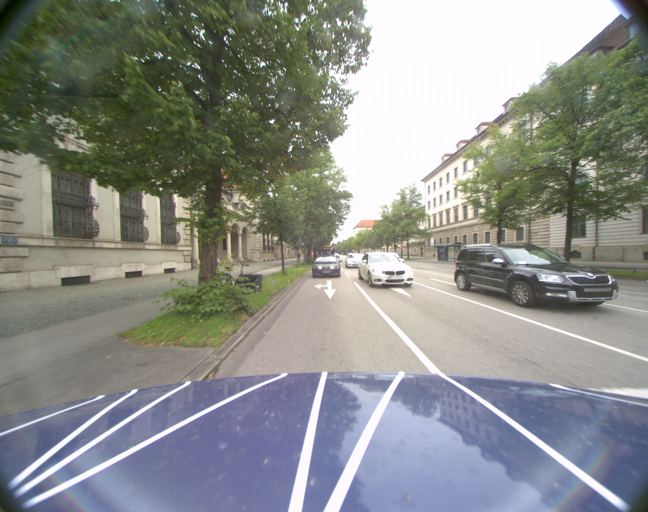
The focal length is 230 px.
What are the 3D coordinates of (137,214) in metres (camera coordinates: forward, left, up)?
(13.84, 11.44, 2.65)

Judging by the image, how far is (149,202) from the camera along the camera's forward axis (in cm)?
426

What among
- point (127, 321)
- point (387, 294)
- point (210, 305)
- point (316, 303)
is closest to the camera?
point (210, 305)

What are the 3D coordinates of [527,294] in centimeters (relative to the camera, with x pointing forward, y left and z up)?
(564, -501, -90)

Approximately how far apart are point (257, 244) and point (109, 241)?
2697 cm

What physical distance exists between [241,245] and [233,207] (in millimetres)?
6035

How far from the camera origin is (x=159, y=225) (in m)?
15.6

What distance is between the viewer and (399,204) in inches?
1832

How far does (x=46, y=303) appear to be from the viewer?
305 inches

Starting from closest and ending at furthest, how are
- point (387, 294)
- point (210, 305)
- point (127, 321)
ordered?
point (210, 305), point (127, 321), point (387, 294)

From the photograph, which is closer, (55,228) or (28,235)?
(28,235)

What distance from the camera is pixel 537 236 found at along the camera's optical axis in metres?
27.6

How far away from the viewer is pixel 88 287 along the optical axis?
34.4 feet

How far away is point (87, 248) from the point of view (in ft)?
35.8

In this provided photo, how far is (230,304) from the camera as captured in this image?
5110 millimetres

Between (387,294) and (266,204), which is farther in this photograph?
(266,204)

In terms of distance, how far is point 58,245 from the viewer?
9.74 m

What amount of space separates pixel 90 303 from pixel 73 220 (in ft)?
17.9

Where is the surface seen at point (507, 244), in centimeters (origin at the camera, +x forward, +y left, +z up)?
(3228, -2587, 197)

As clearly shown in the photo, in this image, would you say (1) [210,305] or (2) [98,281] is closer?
(1) [210,305]

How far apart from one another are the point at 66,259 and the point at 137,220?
4.61 m

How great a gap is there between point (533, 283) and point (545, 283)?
31 cm

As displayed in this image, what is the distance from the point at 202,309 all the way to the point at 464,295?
835 centimetres
